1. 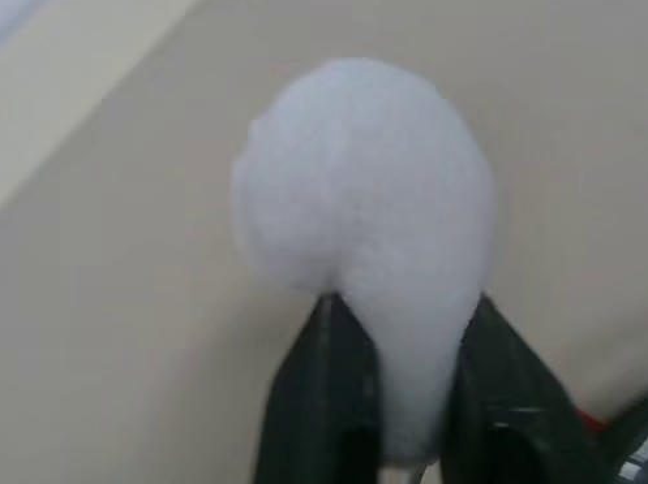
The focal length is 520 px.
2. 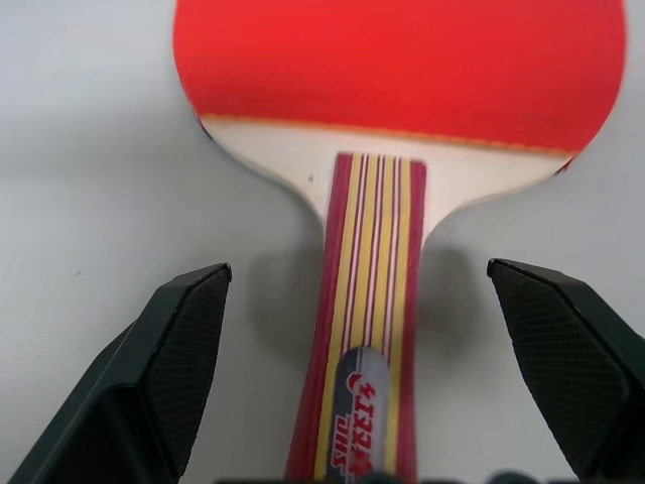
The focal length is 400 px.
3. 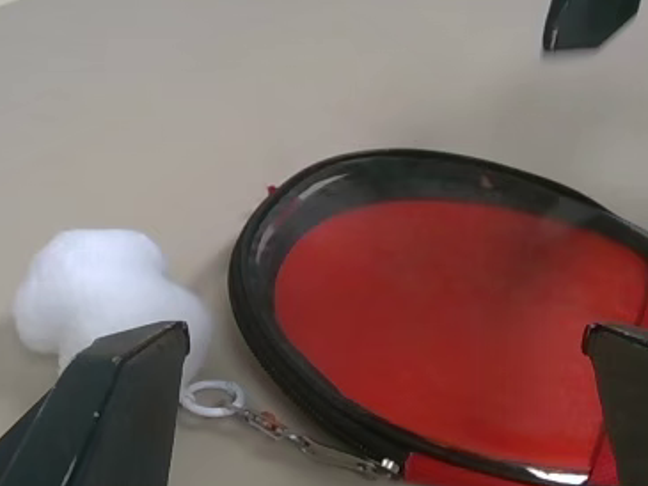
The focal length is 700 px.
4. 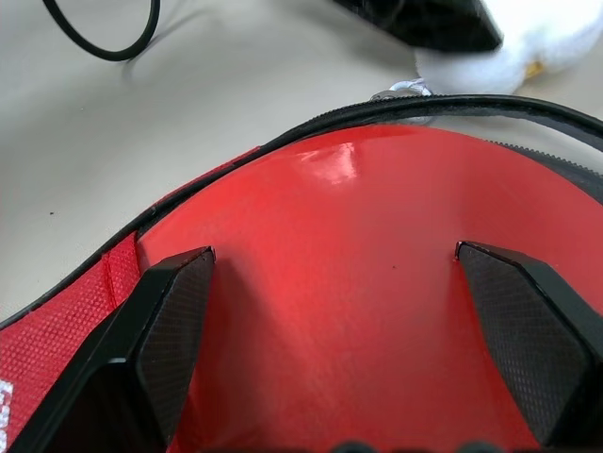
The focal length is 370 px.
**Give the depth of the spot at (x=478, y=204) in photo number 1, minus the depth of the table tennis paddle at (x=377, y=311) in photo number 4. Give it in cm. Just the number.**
-2.3

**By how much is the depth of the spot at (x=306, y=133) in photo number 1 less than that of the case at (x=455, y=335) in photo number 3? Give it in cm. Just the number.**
16.8

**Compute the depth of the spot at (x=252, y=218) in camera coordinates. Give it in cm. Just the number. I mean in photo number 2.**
13.2

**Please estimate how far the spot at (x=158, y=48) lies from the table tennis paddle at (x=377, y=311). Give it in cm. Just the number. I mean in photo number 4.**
21.9

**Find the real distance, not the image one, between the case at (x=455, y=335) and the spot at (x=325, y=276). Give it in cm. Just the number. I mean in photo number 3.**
5.4

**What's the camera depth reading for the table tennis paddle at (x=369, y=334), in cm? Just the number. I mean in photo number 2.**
9.2

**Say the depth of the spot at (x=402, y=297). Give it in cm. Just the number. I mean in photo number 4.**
9.7

